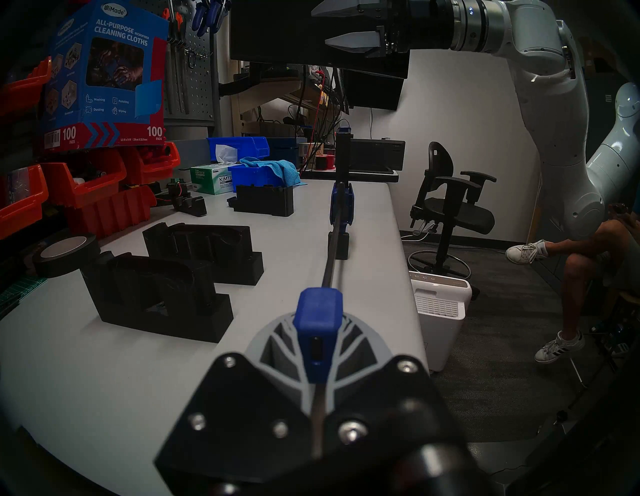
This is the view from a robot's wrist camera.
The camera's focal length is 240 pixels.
please estimate depth for the spot at pixel (454,63)
In centimeters, please.
191.2
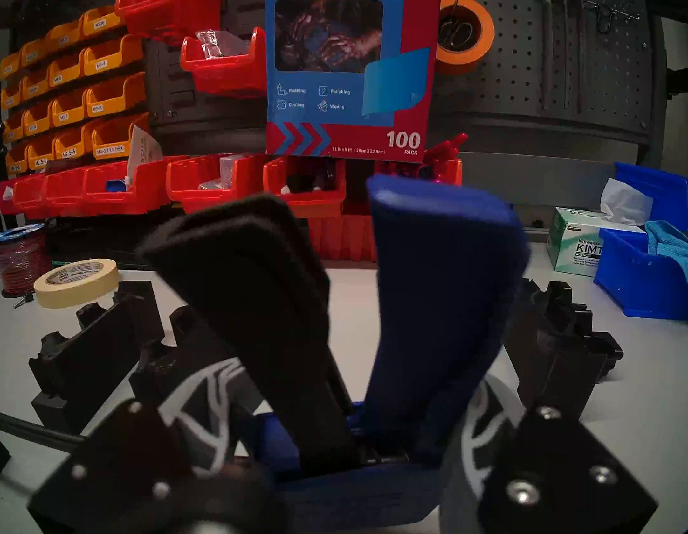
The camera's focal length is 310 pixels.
please estimate depth for the spot at pixel (82,29)
In centimeters, please.
41.3
